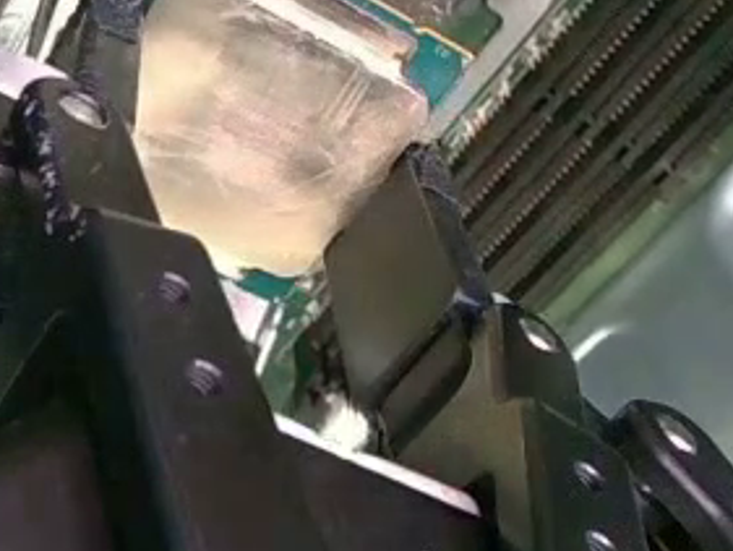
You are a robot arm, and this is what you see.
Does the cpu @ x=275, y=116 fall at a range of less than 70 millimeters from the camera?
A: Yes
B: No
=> B: No
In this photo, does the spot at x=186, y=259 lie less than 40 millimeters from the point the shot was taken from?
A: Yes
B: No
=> B: No
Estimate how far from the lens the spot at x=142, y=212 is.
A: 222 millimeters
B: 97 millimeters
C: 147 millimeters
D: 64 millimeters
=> B: 97 millimeters
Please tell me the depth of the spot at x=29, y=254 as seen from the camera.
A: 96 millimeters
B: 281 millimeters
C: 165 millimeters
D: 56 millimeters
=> A: 96 millimeters
